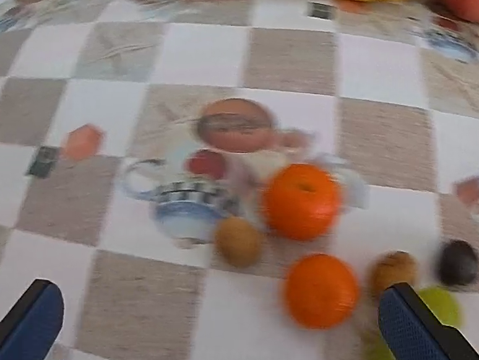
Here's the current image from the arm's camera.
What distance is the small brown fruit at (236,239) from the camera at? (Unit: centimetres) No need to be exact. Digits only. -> 19
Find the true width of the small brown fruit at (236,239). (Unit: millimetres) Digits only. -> 27
